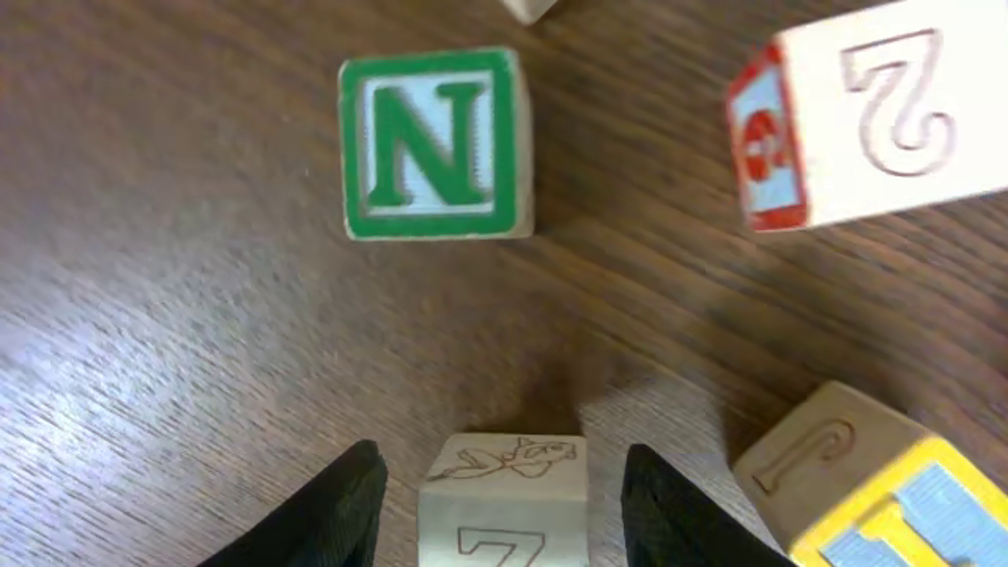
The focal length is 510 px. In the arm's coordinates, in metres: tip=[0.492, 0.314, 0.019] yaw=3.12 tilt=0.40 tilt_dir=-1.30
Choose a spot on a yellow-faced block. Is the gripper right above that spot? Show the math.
Yellow-faced block: pixel (870, 495)
Where the gripper would land: (498, 469)
Offset right in the image ~ 0.060 m
Offset up in the image ~ 0.003 m
Image right, in the arm's axes = (cos(yaw), sin(yaw)) = (cos(3.12), sin(3.12)) = (-1.000, 0.022)
Image up, in the arm's axes = (-sin(yaw), cos(yaw)) = (-0.022, -1.000)
Move = offset right * image right + offset up * image up = 0.060 * (-1.000, 0.022) + 0.003 * (-0.022, -1.000) = (-0.060, -0.002) m
New position = tip + move = (0.492, 0.314) + (-0.060, -0.002) = (0.432, 0.312) m
Length of the move = sqrt((-0.060)**2 + (-0.002)**2) = 0.060 m
Lined up (within 0.02 m)? 0.060 >= 0.02, so no
